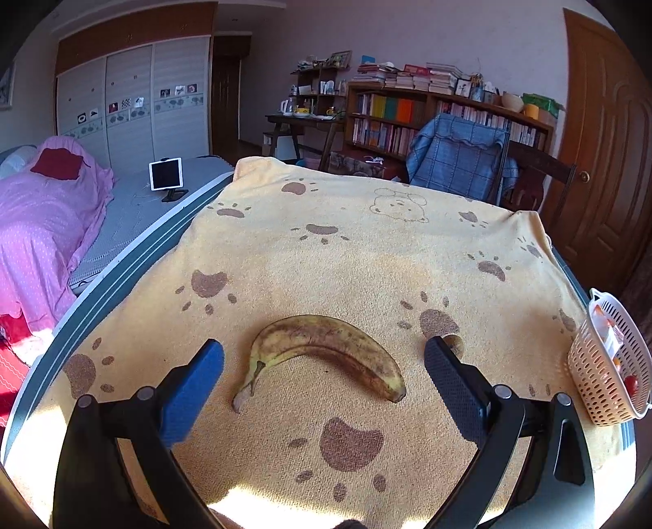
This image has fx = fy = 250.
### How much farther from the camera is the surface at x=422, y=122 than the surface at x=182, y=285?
It's 1.19 m deeper.

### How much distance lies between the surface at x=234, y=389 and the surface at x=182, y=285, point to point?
About 0.13 m apart.

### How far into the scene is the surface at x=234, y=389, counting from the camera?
I'd say 0.16 m.

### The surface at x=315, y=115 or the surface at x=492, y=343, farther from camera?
The more distant is the surface at x=315, y=115.

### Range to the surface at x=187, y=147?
2.87 m, roughly.

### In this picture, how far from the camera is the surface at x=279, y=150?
2.93 m from the camera.

